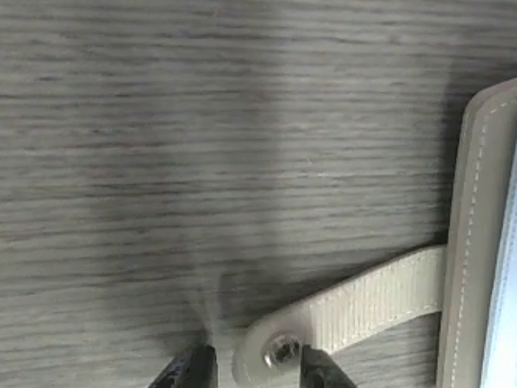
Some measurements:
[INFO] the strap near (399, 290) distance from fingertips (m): 0.04
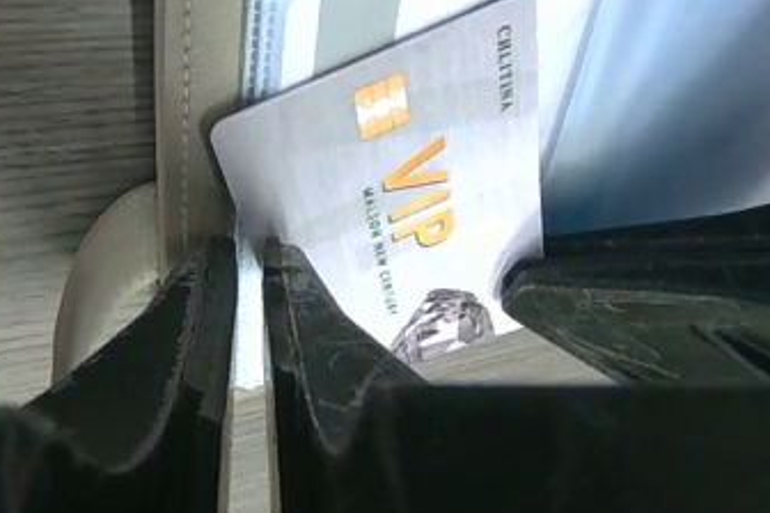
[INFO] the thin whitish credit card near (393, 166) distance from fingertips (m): 0.03
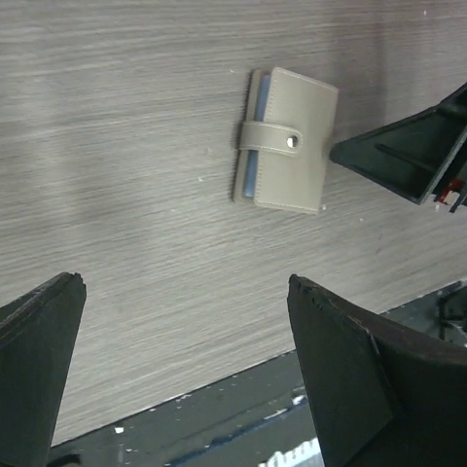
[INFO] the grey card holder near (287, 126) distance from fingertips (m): 0.19
